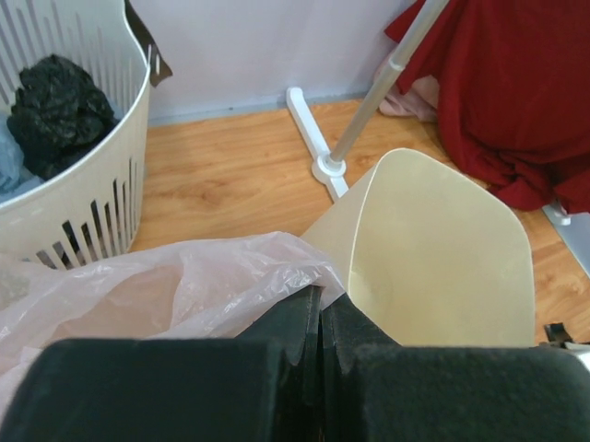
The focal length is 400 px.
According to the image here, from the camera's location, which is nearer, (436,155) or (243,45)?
(243,45)

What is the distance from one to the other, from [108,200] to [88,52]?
0.652ft

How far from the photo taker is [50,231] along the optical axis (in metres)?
0.329

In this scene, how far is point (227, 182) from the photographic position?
2.218 feet

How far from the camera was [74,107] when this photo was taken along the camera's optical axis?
41.5cm

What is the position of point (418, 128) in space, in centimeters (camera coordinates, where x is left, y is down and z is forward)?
(-27.4, -20.4, 86.2)

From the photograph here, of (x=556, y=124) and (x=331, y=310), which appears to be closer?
(x=331, y=310)

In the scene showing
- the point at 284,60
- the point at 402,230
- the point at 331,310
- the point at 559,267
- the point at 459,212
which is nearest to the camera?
the point at 331,310

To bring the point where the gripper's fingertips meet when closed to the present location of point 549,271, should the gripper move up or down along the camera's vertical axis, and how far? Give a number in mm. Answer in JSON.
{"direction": "down", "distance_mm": 81}

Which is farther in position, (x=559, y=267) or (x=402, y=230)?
(x=559, y=267)

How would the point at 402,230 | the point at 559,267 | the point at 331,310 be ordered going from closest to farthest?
the point at 331,310
the point at 402,230
the point at 559,267

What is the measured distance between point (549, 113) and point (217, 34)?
1.882 feet

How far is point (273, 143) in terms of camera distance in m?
0.741

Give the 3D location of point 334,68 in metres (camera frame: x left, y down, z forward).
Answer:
(-0.079, -0.302, 0.785)

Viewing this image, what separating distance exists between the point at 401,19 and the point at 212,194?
460mm

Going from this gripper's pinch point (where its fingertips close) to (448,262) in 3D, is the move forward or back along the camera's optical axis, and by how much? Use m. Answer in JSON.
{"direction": "forward", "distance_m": 0.304}

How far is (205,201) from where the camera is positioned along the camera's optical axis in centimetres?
64.9

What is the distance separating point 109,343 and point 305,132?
2.424 feet

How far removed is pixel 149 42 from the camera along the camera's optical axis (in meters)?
0.435

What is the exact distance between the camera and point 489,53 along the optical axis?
0.653m

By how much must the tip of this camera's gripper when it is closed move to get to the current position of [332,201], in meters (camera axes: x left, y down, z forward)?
(-0.058, -0.055, 0.562)

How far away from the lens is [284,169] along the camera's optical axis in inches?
28.25

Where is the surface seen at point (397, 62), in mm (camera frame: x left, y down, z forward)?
(-134, -207, 510)

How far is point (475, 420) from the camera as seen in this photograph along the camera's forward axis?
1.15 inches

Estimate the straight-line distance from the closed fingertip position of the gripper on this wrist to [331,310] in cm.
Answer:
5.0

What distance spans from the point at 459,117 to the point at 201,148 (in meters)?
0.499

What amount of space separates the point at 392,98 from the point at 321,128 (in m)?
0.171
